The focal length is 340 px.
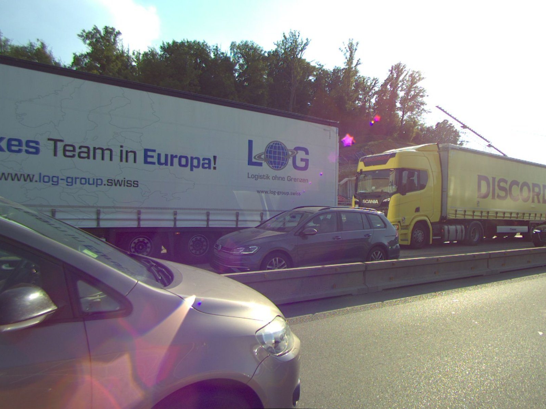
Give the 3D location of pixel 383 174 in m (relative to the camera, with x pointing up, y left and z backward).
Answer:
(1.26, -4.90, -14.56)

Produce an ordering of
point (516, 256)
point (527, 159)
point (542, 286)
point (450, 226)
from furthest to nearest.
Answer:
point (527, 159)
point (450, 226)
point (516, 256)
point (542, 286)

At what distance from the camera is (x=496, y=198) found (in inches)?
603

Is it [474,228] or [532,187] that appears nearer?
[474,228]

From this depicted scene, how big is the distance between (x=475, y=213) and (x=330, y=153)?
8.57 metres

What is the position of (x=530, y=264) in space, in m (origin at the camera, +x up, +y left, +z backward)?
(-1.58, -7.12, -8.98)

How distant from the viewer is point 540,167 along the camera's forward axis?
1770cm

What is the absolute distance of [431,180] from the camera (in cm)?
1293

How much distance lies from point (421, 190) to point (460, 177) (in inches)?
102

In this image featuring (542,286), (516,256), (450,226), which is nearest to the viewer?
(542,286)

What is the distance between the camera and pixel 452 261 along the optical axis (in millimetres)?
7332

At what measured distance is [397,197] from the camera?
12.0 m

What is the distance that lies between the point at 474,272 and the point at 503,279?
632 millimetres

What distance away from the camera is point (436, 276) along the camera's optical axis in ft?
22.2

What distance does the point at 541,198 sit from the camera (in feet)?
58.4

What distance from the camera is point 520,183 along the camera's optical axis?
16.5 meters

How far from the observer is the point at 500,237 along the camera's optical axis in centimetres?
1734

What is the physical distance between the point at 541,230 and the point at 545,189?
219 inches

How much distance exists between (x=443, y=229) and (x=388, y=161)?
152 inches

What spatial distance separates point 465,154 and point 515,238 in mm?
6438

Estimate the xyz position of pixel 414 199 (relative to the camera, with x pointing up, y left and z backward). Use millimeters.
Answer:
(181, -5306, -12389)

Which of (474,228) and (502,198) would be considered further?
(502,198)
